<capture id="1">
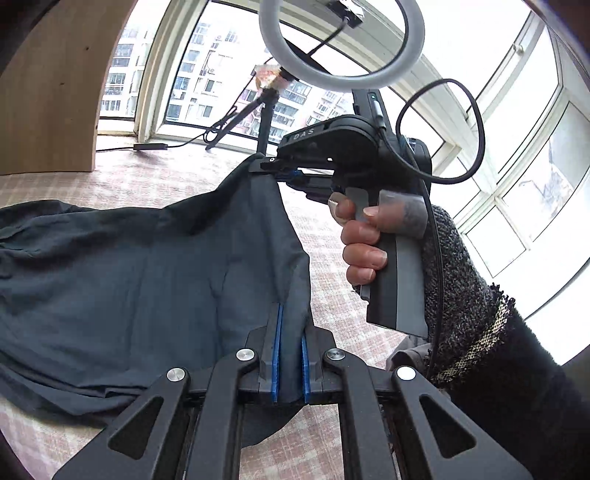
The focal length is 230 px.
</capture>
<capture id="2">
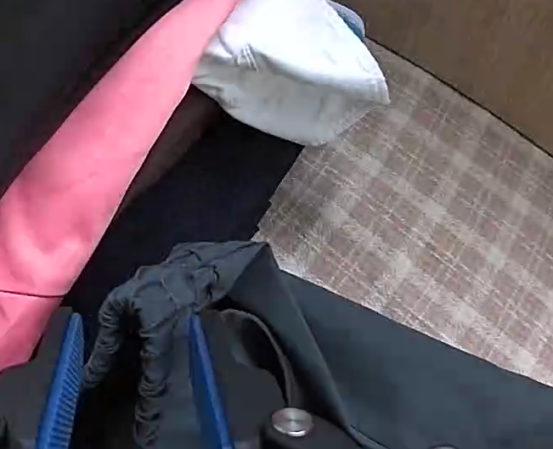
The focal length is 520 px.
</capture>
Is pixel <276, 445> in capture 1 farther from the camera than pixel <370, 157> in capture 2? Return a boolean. False
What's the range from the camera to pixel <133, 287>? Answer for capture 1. Roughly 141 millimetres.
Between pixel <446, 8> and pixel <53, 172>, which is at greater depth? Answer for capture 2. Pixel <446, 8>.
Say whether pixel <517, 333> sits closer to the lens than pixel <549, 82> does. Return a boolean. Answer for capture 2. True
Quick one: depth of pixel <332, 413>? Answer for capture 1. Roughly 230 millimetres.
